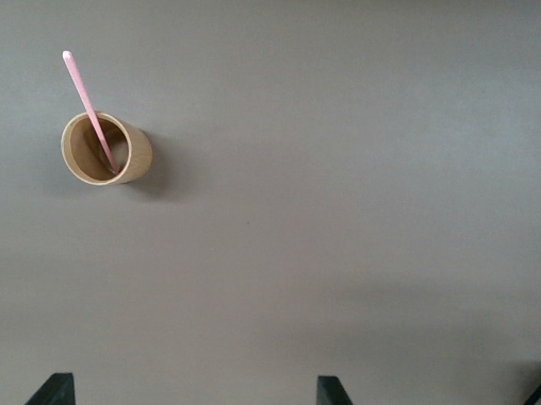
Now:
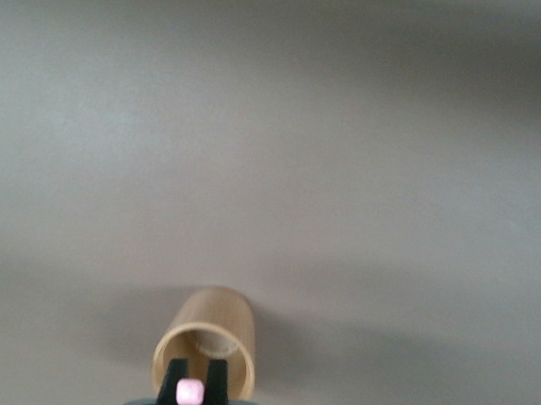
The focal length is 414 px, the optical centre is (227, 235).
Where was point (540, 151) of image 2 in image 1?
[339, 2]
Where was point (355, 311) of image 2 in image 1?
[229, 144]
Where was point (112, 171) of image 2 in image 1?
[35, 66]
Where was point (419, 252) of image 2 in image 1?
[267, 91]
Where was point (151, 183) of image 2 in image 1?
[65, 70]
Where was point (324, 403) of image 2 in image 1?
[220, 218]
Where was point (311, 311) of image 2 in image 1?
[198, 149]
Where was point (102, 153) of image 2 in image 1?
[25, 54]
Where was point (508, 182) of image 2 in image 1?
[321, 29]
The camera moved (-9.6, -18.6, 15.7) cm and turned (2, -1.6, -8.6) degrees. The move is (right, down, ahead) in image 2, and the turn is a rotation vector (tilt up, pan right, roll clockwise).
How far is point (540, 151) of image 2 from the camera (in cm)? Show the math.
In image 1: (339, 2)
Lens distortion: small
With the camera's turn undone = (339, 2) rotated by (-2, 1.6, 8.6) degrees = (382, 39)
Shift in x = 382 - 540 = -158 px
Pixels from centre = 382 - 227 = 155 px
Depth = (focal length × move right - pixels from centre × move ahead) / shift = (414 × (-9.6) - 155 × 15.7) / (-158) = (-3974.4 - 2433.5) / (-158) = -6407.9 / (-158) = 40.6 cm
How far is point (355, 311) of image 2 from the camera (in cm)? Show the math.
In image 1: (229, 144)
Lens distortion: small
With the camera's turn undone = (229, 144) rotated by (-2, 1.6, 8.6) degrees = (253, 161)
Shift in y = 161 - 311 = -150 px
Pixels from centre = 161 - 235 = -74 px
Depth = (focal length × move down - pixels from centre × move ahead) / shift = (414 × (-18.6) - (-74) × 15.7) / (-150) = (-7700.4 - (-1161.8)) / (-150) = -6538.6 / (-150) = 43.6 cm
